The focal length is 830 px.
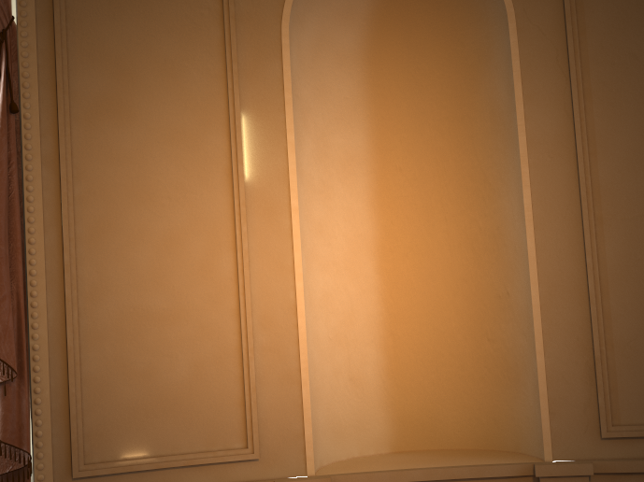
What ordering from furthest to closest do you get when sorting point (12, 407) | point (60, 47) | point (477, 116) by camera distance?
1. point (477, 116)
2. point (60, 47)
3. point (12, 407)

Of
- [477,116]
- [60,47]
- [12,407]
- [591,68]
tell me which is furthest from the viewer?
[477,116]

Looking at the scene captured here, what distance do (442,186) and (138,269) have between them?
1440mm

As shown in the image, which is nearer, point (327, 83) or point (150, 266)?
point (150, 266)

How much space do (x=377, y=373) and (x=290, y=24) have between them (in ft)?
5.11

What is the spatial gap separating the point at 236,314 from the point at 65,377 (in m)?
0.68

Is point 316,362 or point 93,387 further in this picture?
point 316,362

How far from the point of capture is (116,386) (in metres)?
3.07

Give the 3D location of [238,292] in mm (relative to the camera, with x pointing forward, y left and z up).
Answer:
(3248, 327, -204)

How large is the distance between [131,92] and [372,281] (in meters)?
1.34

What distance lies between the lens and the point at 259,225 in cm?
330

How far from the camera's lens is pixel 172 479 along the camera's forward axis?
3.09 metres

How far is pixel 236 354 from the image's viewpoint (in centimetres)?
322

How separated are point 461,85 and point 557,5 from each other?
0.55 meters

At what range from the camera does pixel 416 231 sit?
3.80 metres

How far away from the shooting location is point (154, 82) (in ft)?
10.7

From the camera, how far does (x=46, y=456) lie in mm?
2943

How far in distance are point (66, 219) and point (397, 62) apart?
171 cm

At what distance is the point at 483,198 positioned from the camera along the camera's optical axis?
144 inches

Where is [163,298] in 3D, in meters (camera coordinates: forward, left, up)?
(3.17, 0.61, -0.22)

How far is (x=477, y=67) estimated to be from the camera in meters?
3.69

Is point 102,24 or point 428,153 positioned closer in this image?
point 102,24

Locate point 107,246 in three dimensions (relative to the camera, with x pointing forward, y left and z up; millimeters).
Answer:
(3128, 814, -20)
